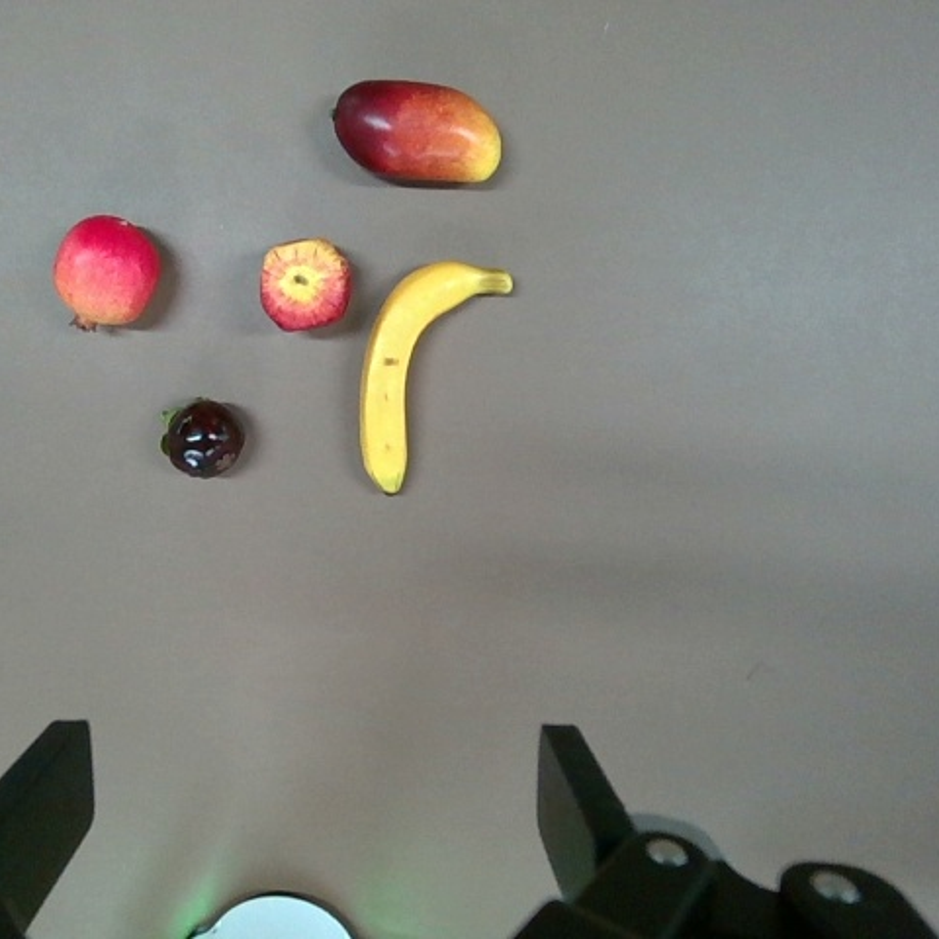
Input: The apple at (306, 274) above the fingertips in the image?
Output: Yes.
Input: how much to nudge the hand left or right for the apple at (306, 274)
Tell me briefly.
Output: About 1.2 inches left.
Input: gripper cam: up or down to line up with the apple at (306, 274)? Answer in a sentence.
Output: That's a move up.
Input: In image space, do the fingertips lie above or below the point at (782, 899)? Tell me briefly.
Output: The fingertips appear above the point at (782, 899) in the picture.
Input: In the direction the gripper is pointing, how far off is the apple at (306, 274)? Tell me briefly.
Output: Still 15.3 inches.
